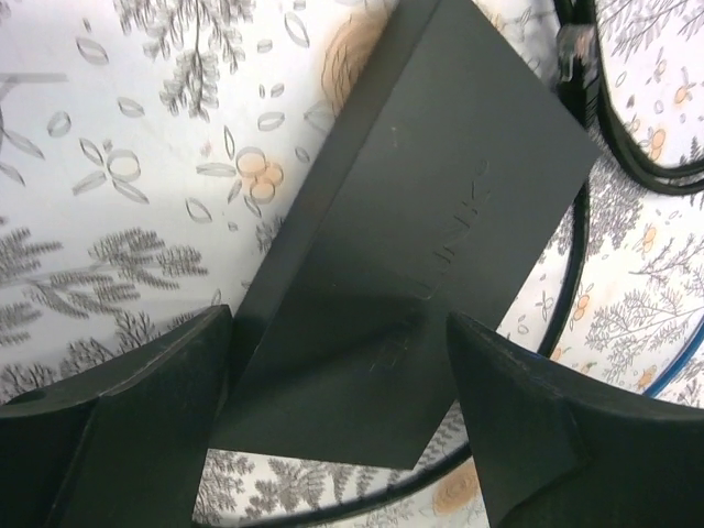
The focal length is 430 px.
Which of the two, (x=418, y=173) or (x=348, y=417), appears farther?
(x=348, y=417)

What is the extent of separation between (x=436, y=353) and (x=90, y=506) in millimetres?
128

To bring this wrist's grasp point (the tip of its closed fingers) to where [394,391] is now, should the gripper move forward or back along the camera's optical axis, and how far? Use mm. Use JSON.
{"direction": "forward", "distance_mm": 20}

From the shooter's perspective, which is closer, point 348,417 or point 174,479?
point 174,479

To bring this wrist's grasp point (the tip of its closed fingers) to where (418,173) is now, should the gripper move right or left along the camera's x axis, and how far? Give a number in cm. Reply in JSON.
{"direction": "right", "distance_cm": 2.5}

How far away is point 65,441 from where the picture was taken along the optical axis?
0.06 metres

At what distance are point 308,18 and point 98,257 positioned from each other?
3.77 inches

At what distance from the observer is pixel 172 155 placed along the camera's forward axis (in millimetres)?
126

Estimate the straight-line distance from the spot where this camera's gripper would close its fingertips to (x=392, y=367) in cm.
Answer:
3.1

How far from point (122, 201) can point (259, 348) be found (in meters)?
0.06

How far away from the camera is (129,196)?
12.5 centimetres

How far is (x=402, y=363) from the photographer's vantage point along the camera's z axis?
165 mm

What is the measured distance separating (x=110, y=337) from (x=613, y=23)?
9.30 inches

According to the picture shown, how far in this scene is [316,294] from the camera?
137 mm

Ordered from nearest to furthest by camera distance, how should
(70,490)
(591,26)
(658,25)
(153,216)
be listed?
(70,490) < (153,216) < (591,26) < (658,25)

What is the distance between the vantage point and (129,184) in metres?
0.12

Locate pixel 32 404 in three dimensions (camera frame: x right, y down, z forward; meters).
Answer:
(-0.050, 0.022, 0.069)

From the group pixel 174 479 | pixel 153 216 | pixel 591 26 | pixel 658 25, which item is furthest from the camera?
pixel 658 25

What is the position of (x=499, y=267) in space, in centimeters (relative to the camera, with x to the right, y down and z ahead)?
(6.2, 0.0, 17.0)

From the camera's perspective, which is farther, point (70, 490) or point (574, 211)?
point (574, 211)

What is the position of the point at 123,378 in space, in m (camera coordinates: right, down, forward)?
(-0.044, 0.022, 0.085)

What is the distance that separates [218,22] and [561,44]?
12.7 centimetres

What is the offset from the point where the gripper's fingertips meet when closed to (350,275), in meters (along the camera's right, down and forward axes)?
(0.004, -0.016, -0.010)

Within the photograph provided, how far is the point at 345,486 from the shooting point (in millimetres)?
214

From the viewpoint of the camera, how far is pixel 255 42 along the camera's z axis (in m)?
0.13

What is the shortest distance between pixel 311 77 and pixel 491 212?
7.8 cm

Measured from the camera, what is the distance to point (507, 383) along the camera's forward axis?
0.319ft
